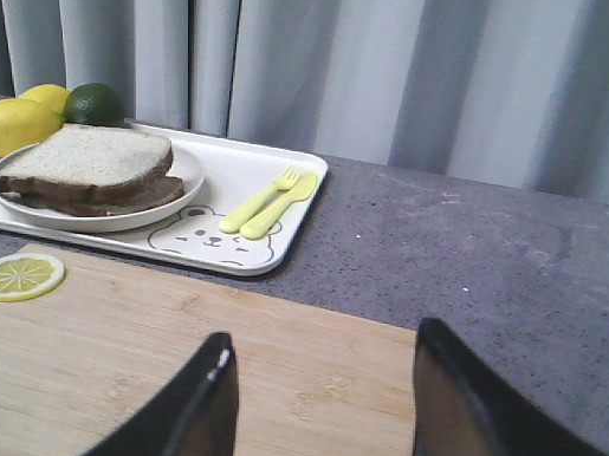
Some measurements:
Prompt: Depth estimate for the spot at pixel (192, 82), please.
[A] 49.0 in
[B] 30.3 in
[C] 79.2 in
[D] 128.0 in
Response: B

Prompt: The tray @ (265, 175) — depth?
[A] 18.7 in
[B] 13.2 in
[C] 26.5 in
Response: C

Prompt: What's the distance from my viewpoint to the spot at pixel (434, 312)?
[A] 18.7 in
[B] 61.7 in
[C] 34.0 in
[D] 112.1 in
Response: A

Prompt: From the camera's point of view, which is nearer: the spot at pixel (519, 2) or the spot at pixel (98, 285)?
[A] the spot at pixel (519, 2)
[B] the spot at pixel (98, 285)
Response: B

Prompt: What distance separates the spot at pixel (304, 156) from the camera?
[A] 18.4 in
[B] 42.0 in
[C] 63.6 in
[D] 27.8 in
Response: D

